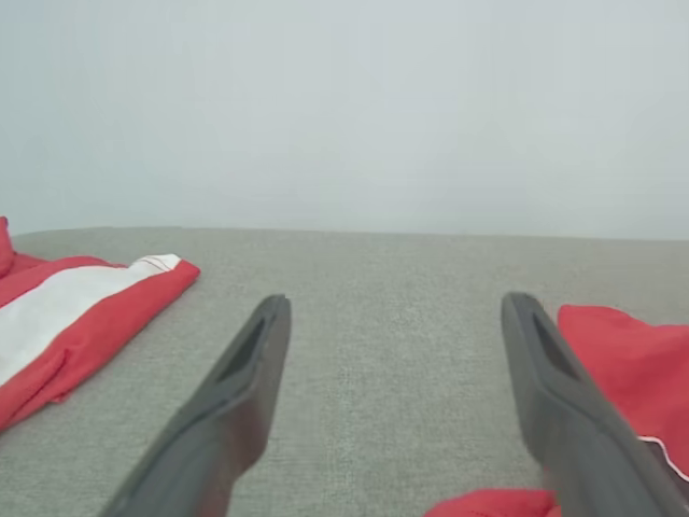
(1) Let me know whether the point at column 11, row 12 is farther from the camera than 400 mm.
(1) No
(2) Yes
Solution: 2
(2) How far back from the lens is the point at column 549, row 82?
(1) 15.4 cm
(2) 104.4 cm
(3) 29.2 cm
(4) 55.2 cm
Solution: 4
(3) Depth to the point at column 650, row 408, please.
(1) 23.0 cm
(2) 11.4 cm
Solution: 1
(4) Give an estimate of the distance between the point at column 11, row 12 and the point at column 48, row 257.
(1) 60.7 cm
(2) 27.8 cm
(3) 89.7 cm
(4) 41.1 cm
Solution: 2
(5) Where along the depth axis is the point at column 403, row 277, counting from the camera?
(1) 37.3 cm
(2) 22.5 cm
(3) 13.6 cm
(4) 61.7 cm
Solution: 1
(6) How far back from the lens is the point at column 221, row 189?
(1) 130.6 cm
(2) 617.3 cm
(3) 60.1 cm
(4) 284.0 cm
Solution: 3
